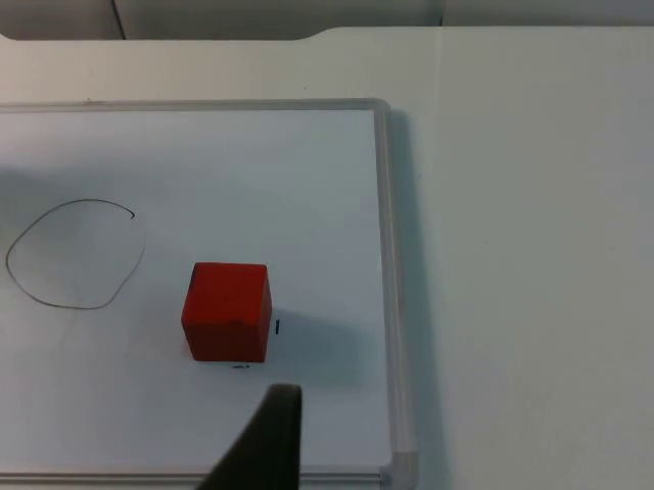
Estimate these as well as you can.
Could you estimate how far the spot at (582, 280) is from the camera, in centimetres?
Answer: roughly 47.5 centimeters
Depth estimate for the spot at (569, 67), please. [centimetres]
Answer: roughly 66.6 centimeters
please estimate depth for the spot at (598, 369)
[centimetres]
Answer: roughly 42.4 centimeters
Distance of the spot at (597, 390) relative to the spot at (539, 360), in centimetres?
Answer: roughly 4.0 centimeters
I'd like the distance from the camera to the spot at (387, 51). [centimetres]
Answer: roughly 69.9 centimeters
